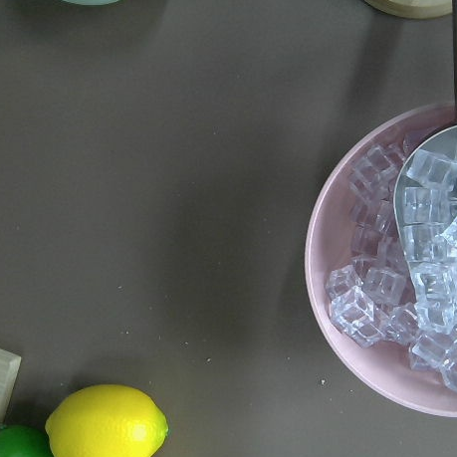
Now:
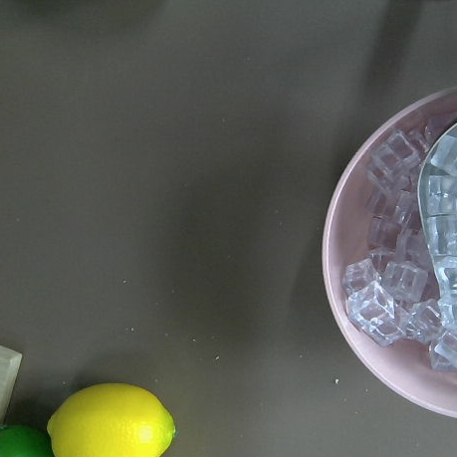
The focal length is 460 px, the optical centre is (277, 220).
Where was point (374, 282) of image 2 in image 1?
[356, 286]
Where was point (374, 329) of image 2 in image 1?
[356, 331]
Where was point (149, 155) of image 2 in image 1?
[144, 167]
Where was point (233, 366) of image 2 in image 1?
[224, 368]
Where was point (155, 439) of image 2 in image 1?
[149, 437]
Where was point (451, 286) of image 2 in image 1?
[427, 290]
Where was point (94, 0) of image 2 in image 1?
[91, 20]
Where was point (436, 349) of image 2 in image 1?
[414, 350]
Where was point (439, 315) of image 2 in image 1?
[416, 317]
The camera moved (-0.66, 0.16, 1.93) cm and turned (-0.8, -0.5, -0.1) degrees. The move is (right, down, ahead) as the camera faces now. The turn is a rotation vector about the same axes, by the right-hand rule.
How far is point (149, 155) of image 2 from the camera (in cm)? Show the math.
Same point in image 1: (144, 167)
Lens distortion: small
Without the rotation = (144, 167) rotated by (0.8, 0.5, 0.1) degrees = (148, 160)
Disparity in y = 160 - 155 = 5 px, too small to triangulate
Depth ~ 37.1 cm
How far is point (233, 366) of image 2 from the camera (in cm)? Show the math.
Same point in image 1: (224, 368)
Lens distortion: small
Without the rotation = (224, 368) rotated by (0.8, 0.5, 0.1) degrees = (228, 361)
Disparity in x = 228 - 233 = -5 px, too small to triangulate
Depth ~ 37.9 cm
